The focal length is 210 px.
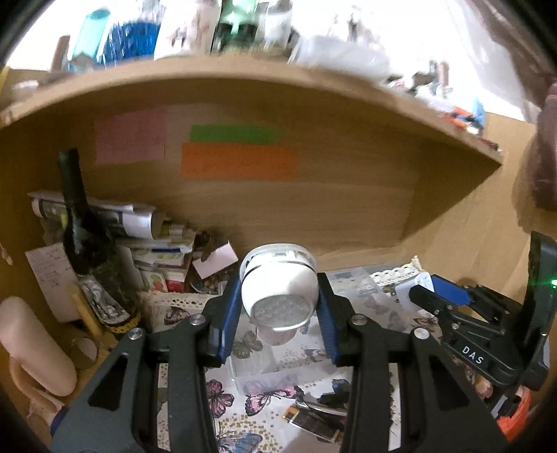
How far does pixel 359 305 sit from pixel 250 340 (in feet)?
0.719

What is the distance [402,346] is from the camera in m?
0.061

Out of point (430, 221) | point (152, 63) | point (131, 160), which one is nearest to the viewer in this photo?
point (152, 63)

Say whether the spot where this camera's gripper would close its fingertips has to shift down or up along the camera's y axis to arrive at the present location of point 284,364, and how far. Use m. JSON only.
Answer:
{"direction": "down", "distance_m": 0.166}

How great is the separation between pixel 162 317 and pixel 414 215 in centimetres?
58.8

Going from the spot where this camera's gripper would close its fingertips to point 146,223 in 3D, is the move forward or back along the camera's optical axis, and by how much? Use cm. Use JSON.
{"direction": "forward", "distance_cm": 10.2}

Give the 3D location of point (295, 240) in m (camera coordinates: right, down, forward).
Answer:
(0.034, 0.032, 0.443)

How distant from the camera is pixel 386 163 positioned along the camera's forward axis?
1.335 ft

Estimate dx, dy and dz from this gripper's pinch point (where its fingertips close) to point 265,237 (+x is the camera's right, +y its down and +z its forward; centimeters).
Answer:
(-2.6, -1.0, 29.3)

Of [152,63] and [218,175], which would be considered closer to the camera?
[152,63]

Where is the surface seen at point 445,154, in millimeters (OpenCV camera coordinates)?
(370, -156, 348)

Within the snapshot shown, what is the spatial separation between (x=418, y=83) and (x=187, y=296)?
0.398 m

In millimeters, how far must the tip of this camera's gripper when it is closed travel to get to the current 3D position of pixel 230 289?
39

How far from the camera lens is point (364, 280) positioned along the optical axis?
39.4 centimetres

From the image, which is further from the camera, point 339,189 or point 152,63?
point 339,189

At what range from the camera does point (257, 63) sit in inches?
4.25

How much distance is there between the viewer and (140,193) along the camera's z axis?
32.3cm

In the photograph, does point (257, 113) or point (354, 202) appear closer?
point (257, 113)

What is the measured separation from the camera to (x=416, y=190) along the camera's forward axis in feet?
1.488

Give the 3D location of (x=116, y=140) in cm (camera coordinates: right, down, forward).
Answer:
(-27.9, -14.4, 26.8)

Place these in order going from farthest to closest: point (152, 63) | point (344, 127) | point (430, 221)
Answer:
point (430, 221) → point (344, 127) → point (152, 63)

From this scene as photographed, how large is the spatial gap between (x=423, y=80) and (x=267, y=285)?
197 millimetres

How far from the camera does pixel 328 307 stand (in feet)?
0.282

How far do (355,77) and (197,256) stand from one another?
1.045ft

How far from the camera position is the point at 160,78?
0.330 ft

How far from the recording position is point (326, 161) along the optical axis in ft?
1.246

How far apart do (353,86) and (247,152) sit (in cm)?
24.0
